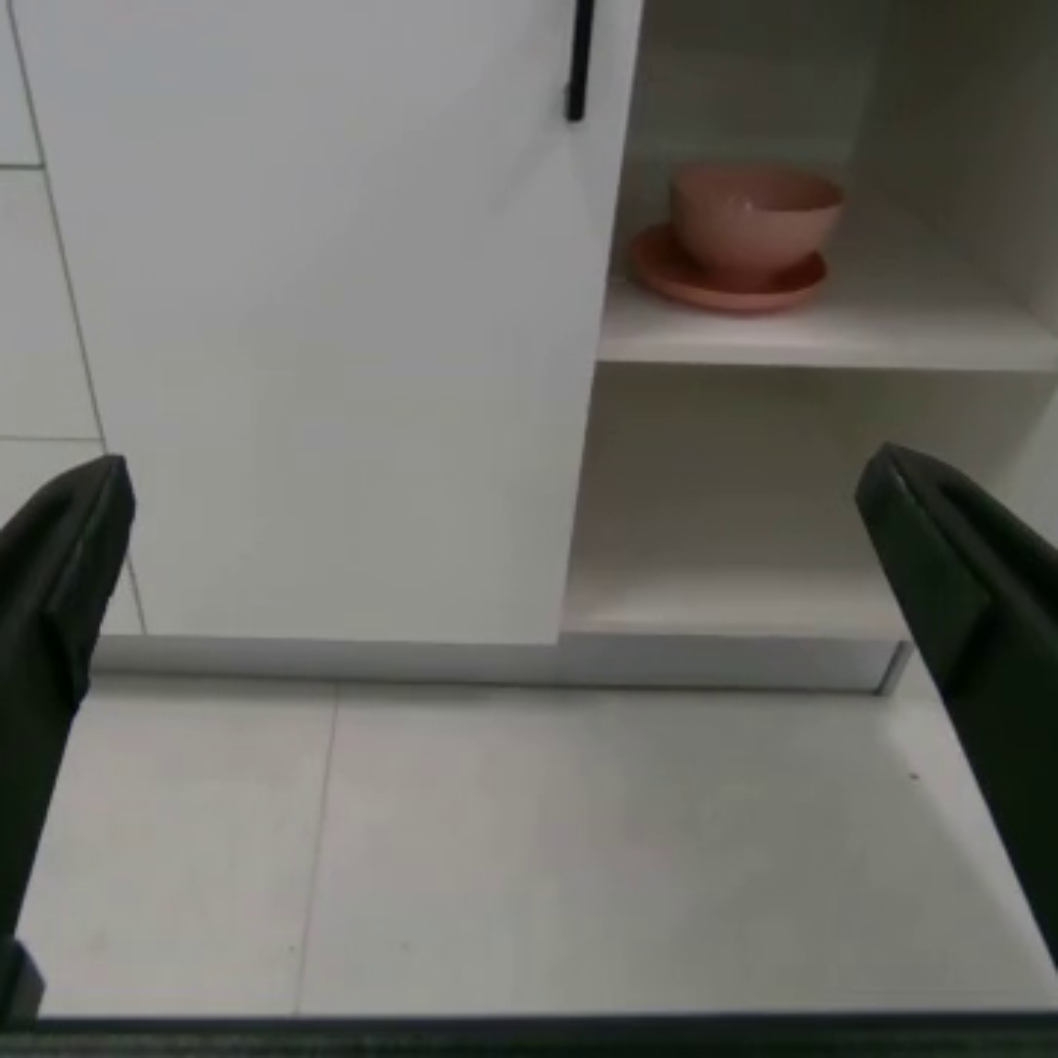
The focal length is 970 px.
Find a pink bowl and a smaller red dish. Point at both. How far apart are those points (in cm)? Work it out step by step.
Pink bowl: at (736, 239), depth ≈ 79.5 cm
Smaller red dish: at (668, 268), depth ≈ 83.0 cm
Gap across the image ≈ 5.0 cm
Depth gap = 83.0 − 79.5 = 3.5 cm
Straight-line distance = √(gap across the image² + depth gap²) = √(5.0² + 3.5²) = 6.1 cm
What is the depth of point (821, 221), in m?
0.789
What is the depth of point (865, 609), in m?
0.943
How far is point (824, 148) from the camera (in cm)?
114.3
